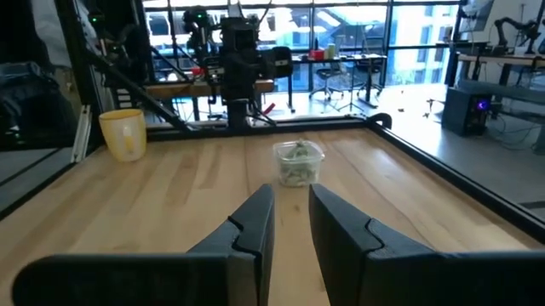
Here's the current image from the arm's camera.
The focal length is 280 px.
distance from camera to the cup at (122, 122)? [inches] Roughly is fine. 22 in.
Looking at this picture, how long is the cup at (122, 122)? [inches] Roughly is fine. 5 in.
